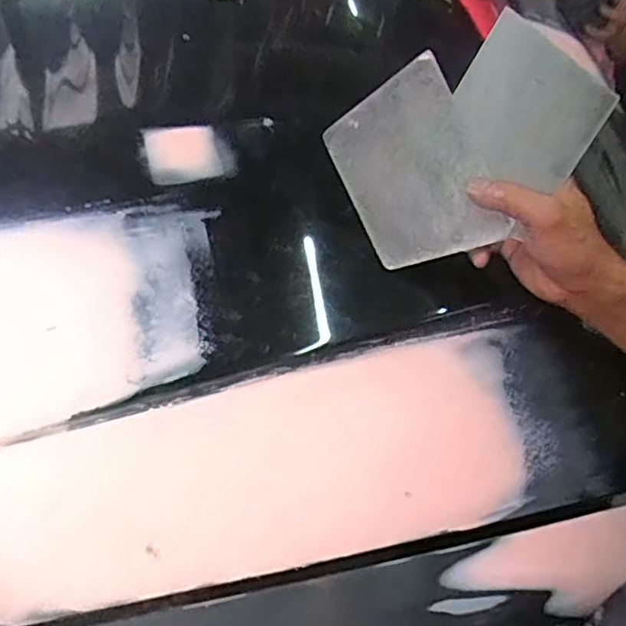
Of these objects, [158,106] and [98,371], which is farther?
[158,106]

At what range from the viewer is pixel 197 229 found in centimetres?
44.6

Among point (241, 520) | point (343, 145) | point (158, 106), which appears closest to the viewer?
point (241, 520)

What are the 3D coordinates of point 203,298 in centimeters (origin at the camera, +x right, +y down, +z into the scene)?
(-7.4, -1.0, 41.7)

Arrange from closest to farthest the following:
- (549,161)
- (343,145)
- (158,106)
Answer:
(549,161) < (343,145) < (158,106)

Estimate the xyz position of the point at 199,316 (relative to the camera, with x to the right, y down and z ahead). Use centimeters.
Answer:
(-7.6, 0.2, 40.9)

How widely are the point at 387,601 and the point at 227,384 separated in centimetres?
16.0

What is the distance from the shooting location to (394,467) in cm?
37.9

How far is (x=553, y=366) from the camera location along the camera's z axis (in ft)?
1.454

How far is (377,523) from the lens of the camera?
14.27 inches

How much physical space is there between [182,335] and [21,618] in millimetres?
174

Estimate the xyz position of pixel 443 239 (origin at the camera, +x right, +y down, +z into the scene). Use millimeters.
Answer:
(94, -53, 427)

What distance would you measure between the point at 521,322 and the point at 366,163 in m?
0.166

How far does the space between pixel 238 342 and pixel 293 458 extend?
0.274 feet

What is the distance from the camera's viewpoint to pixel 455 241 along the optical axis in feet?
1.395

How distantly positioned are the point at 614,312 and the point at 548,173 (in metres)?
0.108

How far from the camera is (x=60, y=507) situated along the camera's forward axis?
344mm

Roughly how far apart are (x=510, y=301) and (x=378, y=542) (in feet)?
0.663

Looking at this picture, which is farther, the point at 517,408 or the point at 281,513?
the point at 517,408

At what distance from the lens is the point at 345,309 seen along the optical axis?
41.7 cm

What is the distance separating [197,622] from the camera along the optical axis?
0.330m

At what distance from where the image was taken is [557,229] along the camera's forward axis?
0.374 metres

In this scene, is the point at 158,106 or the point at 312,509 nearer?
the point at 312,509
